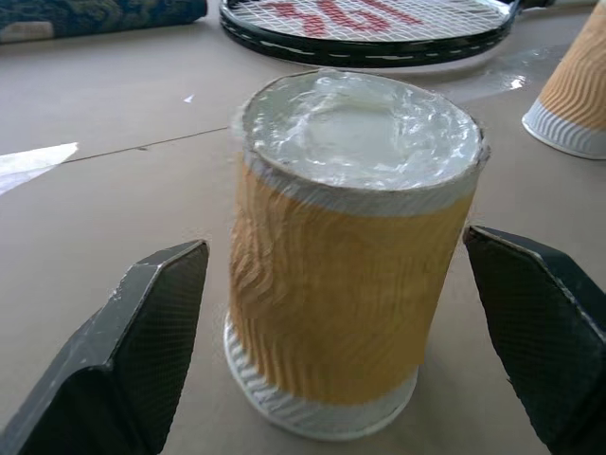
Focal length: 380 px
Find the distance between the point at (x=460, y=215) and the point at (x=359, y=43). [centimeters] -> about 26.5 cm
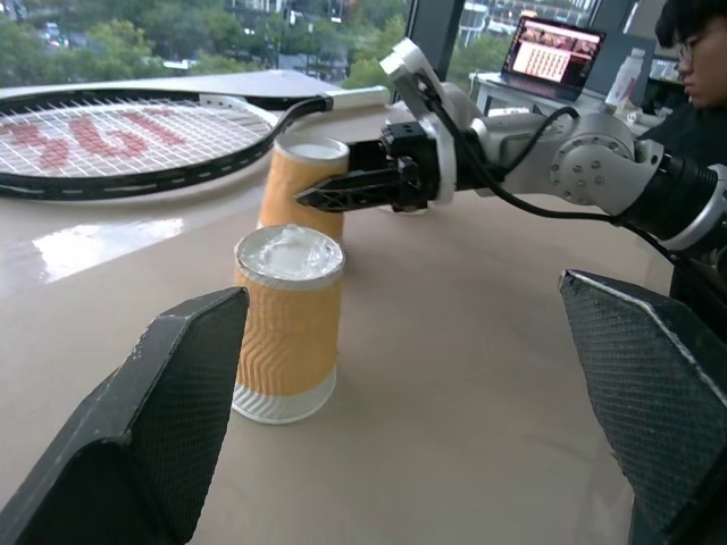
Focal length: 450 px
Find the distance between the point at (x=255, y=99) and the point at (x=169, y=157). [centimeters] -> about 23.2 cm
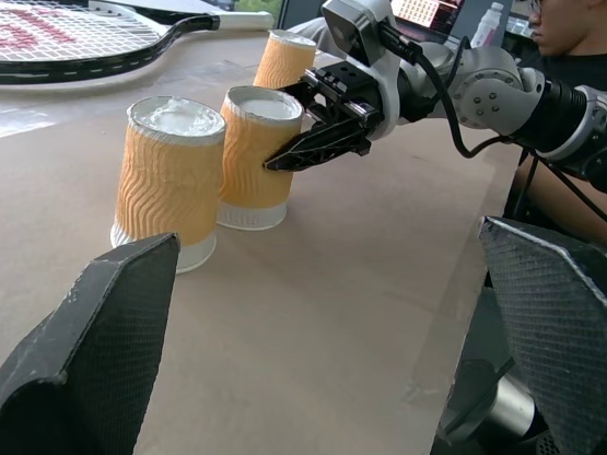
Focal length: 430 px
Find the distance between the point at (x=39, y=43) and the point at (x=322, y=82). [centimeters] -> about 33.7 cm
